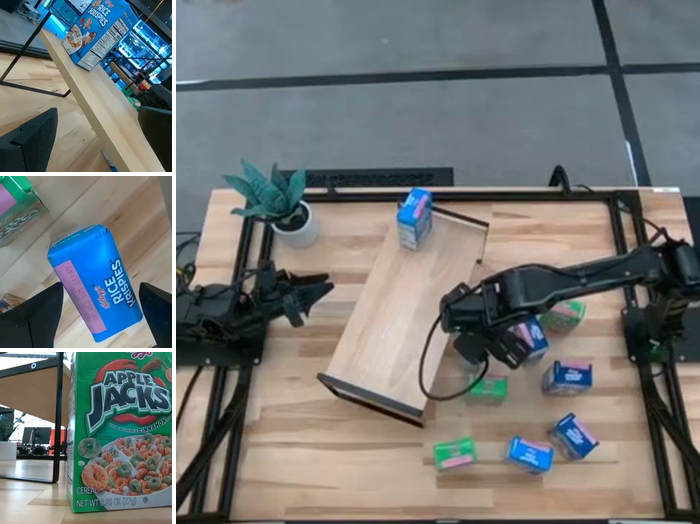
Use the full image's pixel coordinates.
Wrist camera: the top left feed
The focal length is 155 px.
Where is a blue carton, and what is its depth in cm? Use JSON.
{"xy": [96, 30], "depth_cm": 24.6}
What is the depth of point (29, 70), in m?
0.444
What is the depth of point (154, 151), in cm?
8.8
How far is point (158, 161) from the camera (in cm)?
21.5
